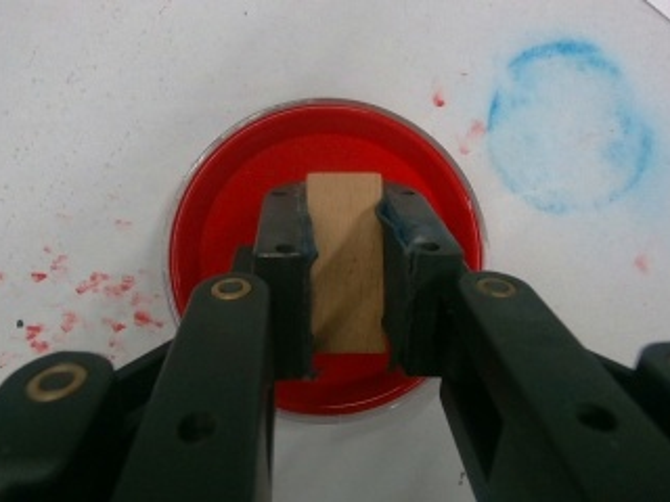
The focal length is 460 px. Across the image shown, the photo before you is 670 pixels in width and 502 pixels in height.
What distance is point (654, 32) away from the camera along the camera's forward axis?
5.17 inches

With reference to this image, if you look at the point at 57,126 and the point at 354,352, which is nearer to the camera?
the point at 354,352

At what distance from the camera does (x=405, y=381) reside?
107 mm

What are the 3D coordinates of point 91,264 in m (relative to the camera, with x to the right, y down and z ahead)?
(-0.068, 0.004, 0.123)

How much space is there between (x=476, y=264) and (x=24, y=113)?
5.16 inches

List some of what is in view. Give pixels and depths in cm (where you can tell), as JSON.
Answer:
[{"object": "small wooden block", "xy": [346, 262], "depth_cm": 9.9}, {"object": "white table", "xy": [30, 105], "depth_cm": 12.6}, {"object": "faint blue ring stain", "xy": [568, 126]}]

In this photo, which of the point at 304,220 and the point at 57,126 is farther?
the point at 57,126

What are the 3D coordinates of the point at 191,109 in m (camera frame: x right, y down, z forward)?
(-0.041, -0.040, 0.127)

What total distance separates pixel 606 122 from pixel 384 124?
2.60 inches

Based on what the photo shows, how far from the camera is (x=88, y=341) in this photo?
12.1 centimetres

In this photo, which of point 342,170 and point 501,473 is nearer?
point 501,473

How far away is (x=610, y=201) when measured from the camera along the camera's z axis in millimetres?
127

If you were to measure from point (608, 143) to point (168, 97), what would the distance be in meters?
0.124

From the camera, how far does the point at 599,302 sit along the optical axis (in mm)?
125

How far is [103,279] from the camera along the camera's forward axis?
12.3 centimetres

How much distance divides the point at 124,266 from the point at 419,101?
94 millimetres

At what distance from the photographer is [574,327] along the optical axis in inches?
4.92

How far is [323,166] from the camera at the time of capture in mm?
114
